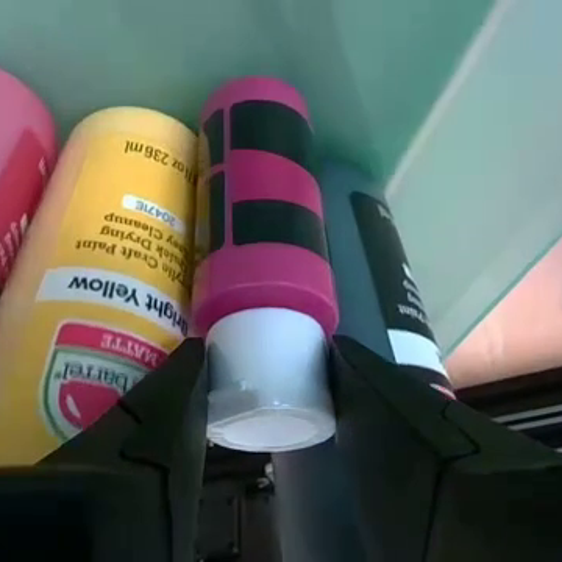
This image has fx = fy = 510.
Getting the large yellow bottle near column 88, row 327 to the small pink bottle near column 261, row 295 means moving it which way on screen, right or left?
Answer: Right
Is the width of the small pink bottle near column 261, row 295 greater than 70 millimetres? True or false?
Answer: False
